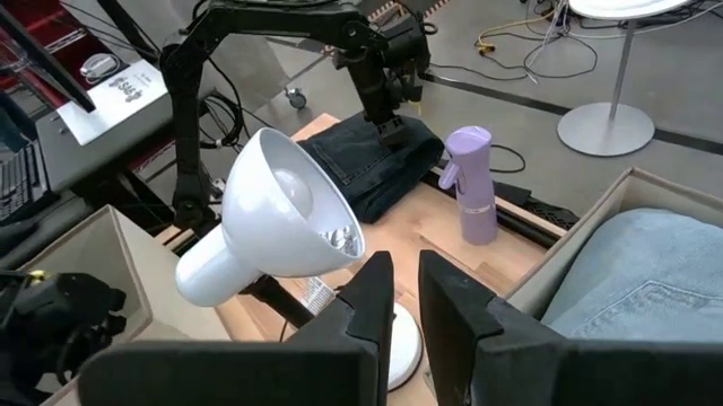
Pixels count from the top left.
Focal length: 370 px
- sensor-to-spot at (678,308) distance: 26.3 cm
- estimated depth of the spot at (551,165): 181.9 cm
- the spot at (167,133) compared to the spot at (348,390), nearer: the spot at (348,390)
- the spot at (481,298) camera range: 7.3 cm
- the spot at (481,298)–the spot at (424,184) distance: 65.9 cm
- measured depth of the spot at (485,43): 276.6 cm
